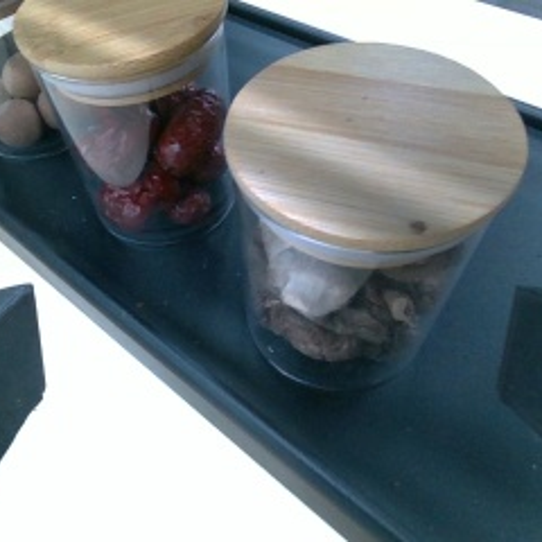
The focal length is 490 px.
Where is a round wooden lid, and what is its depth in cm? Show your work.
Position in the image: (376, 141)
Edges: (226, 147), (527, 147)
Apparent span = 527 − 226 = 301 px
True span ≈ 6.2 cm
Depth = focal length × true span ÷ apparent span = 490 × 6.2 ÷ 301 = 10.1 cm
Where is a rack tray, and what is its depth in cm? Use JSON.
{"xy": [414, 461], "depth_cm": 14.4}
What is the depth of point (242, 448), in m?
0.159
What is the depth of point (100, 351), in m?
0.183
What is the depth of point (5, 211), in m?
0.206
